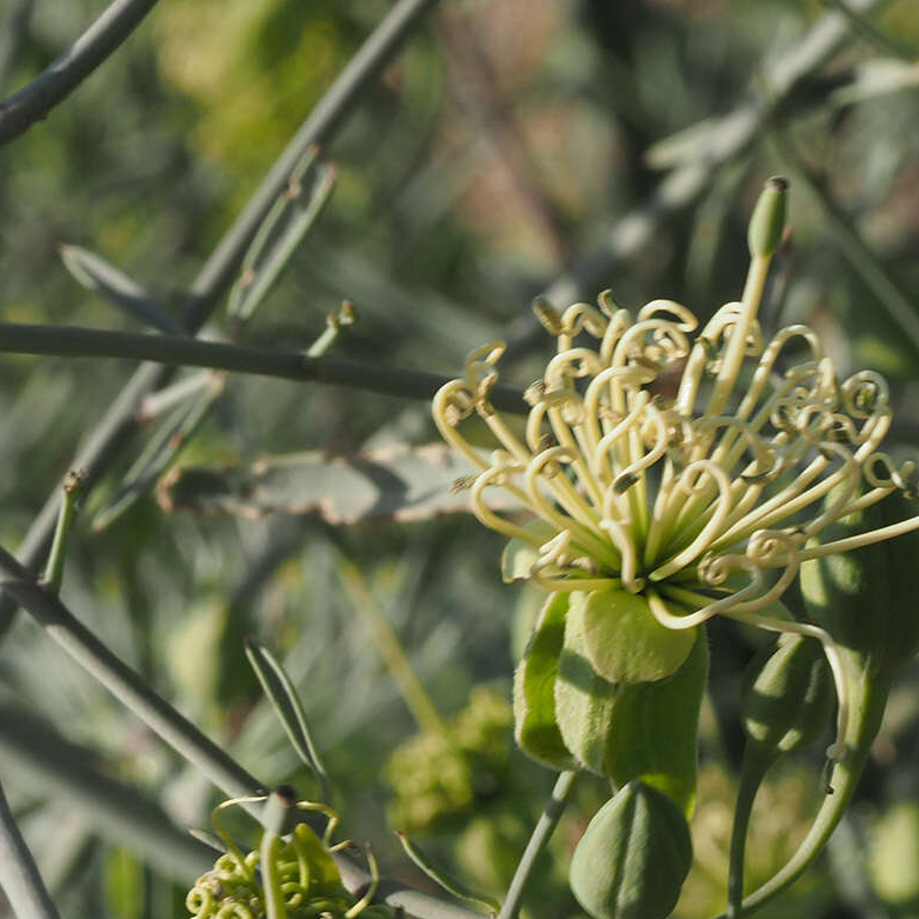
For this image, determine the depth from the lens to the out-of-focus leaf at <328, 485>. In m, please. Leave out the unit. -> 0.244
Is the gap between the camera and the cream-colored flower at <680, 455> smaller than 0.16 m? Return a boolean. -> false
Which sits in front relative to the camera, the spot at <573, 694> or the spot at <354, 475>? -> spot at <573, 694>
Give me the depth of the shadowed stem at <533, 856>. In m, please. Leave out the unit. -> 0.196
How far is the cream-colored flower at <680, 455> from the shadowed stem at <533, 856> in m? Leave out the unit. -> 0.033
